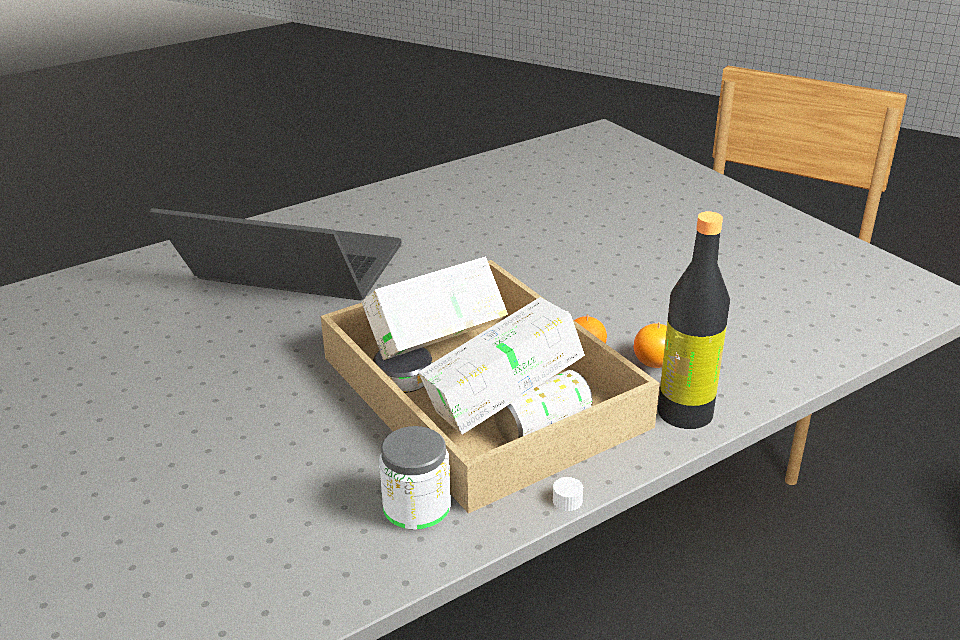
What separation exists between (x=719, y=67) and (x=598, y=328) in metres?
3.447

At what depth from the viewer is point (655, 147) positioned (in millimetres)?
2174

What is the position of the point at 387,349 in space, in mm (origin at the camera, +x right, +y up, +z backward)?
(-130, -41, -1415)

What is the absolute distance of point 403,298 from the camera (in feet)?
4.617

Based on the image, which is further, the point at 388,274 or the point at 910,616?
the point at 910,616

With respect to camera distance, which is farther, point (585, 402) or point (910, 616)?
point (910, 616)

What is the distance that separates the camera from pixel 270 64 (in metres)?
5.093

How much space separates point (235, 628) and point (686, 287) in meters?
0.669

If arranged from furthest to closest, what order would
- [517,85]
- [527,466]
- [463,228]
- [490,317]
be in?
[517,85]
[463,228]
[490,317]
[527,466]

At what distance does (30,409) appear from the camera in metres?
1.415

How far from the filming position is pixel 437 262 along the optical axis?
69.20 inches

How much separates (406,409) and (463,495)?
0.143 m

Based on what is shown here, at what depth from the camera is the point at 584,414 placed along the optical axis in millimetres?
1273

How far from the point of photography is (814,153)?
2.416m

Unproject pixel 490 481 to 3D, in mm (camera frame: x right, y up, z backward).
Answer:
(13, -197, -1227)

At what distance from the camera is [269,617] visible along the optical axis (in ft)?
3.603

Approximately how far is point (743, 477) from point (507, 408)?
132.5 centimetres
